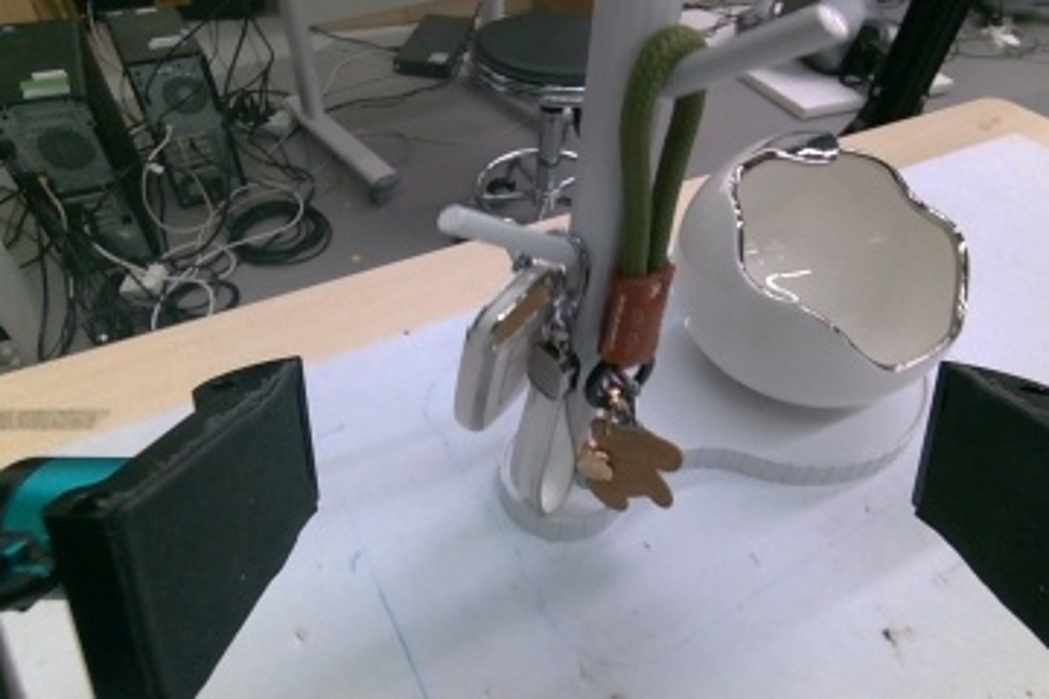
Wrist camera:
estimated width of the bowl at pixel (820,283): 0.122 m.
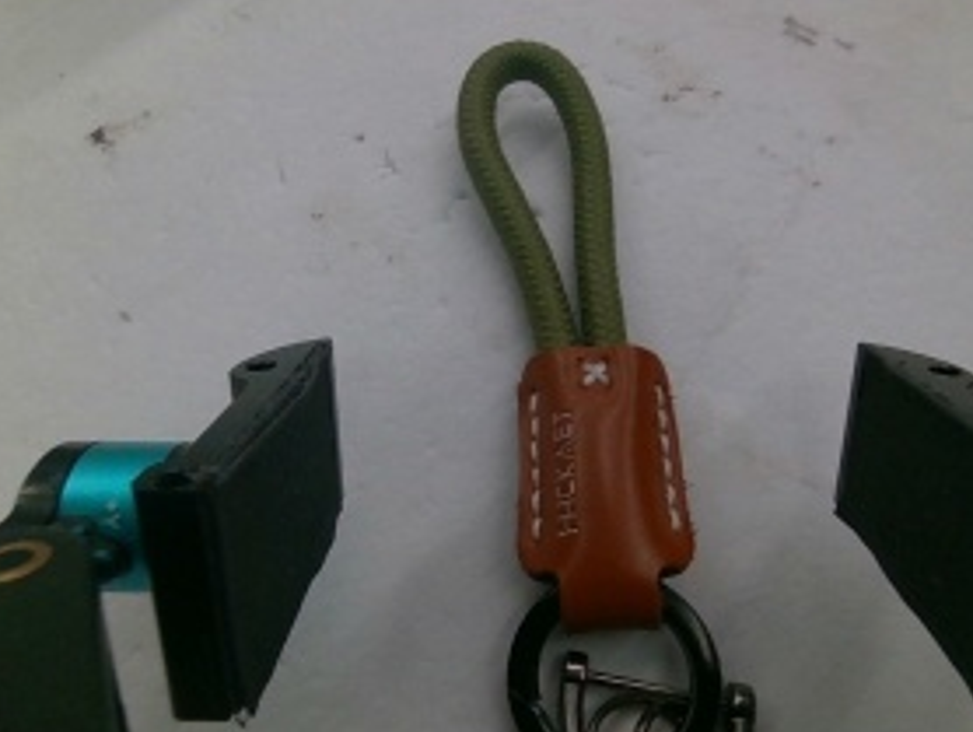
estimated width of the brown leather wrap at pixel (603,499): 0.023 m.
